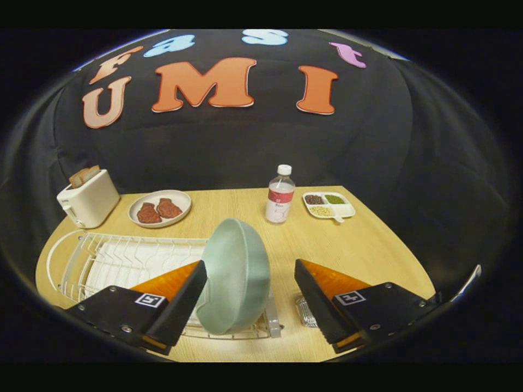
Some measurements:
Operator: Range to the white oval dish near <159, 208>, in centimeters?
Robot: 44.7 cm from the camera.
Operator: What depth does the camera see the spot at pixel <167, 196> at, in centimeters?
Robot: Somewhere near 51.4 cm.
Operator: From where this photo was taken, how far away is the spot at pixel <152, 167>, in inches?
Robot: 22.7 in from the camera.
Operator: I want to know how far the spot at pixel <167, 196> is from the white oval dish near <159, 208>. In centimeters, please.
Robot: Looks like 8.0 cm.
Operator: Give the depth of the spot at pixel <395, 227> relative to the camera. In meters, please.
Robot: Roughly 0.715 m.
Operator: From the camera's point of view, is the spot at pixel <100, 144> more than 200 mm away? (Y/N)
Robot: Y.
